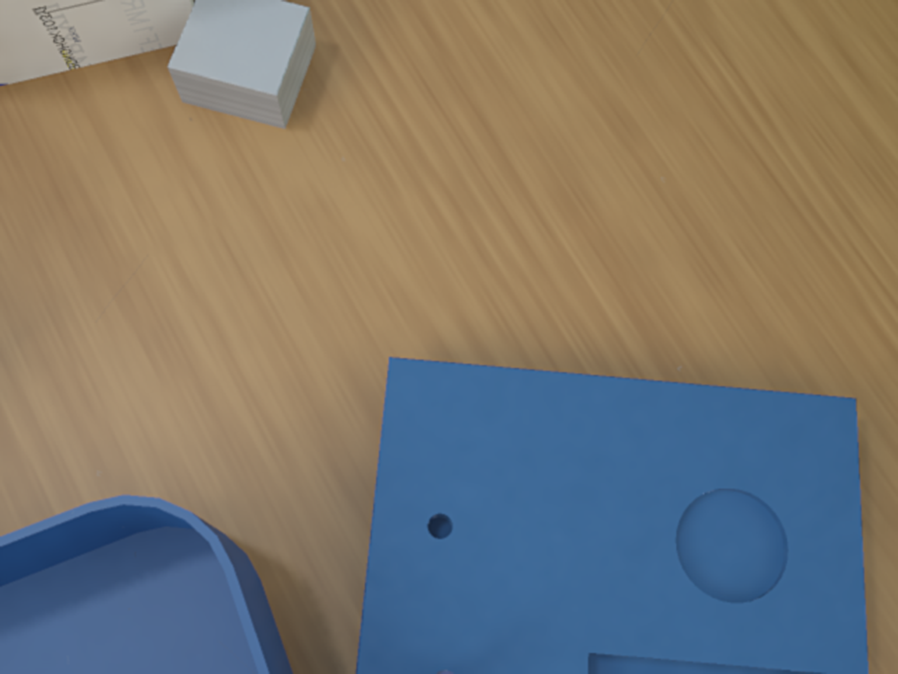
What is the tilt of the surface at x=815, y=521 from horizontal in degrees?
0
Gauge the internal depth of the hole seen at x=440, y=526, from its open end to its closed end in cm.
0.8
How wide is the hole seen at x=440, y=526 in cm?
0.7
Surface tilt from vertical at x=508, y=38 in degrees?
90
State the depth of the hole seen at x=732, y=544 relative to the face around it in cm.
0.3
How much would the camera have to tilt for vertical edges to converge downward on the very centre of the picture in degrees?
18
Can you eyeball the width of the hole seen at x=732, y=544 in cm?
3.2
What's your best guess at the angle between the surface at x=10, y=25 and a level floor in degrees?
90
